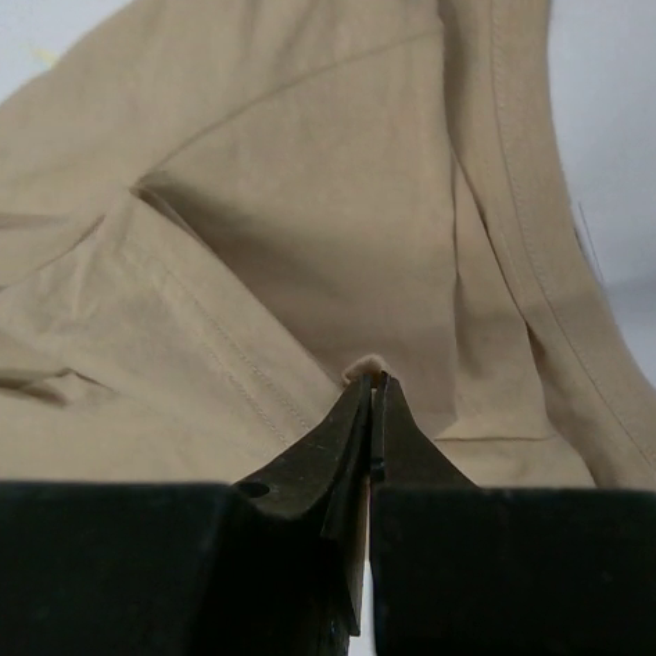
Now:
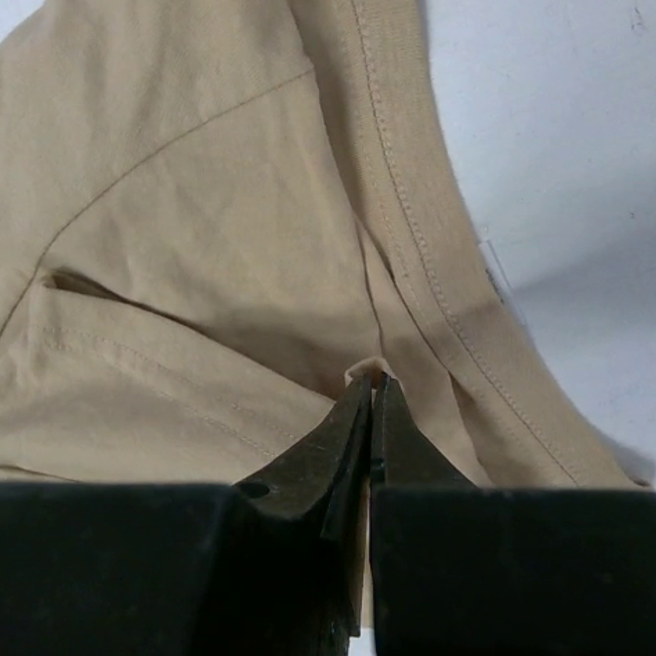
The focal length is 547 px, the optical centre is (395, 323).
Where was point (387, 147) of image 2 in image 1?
[499, 107]
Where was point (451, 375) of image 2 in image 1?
[527, 324]
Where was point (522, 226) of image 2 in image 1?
[612, 191]
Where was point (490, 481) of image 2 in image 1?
[550, 433]
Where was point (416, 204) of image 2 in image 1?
[518, 161]
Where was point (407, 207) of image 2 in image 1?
[509, 163]
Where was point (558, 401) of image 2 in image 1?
[624, 360]
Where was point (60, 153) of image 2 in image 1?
[201, 84]
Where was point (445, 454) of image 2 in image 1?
[514, 398]
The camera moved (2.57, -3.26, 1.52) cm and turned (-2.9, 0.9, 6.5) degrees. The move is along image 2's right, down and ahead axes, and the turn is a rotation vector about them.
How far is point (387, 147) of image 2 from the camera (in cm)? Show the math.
Match in image 1: (499, 107)
Lens distortion: small
Corrected for the turn = (499, 107) rotated by (2.9, -0.9, -6.5) degrees = (465, 65)
Disparity in y = 65 − 147 = -82 px
Pixels from centre = 65 − 323 = -258 px
Depth = (focal length × move down − pixels from centre × move ahead) / disparity = (547 × (-3.26) − (-258) × 1.52) / (-82) = (-1783.22 − (-392.16)) / (-82) = -1391.06 / (-82) = 17.0 cm
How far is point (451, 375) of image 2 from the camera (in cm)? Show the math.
Match in image 1: (527, 324)
Lens distortion: small
Corrected for the turn = (527, 324) rotated by (2.9, -0.9, -6.5) degrees = (516, 282)
Disparity in y = 282 − 375 = -93 px
Pixels from centre = 282 − 323 = -41 px
Depth = (focal length × move down − pixels from centre × move ahead) / disparity = (547 × (-3.26) − (-41) × 1.52) / (-93) = (-1783.22 − (-62.32)) / (-93) = -1720.9 / (-93) = 18.5 cm
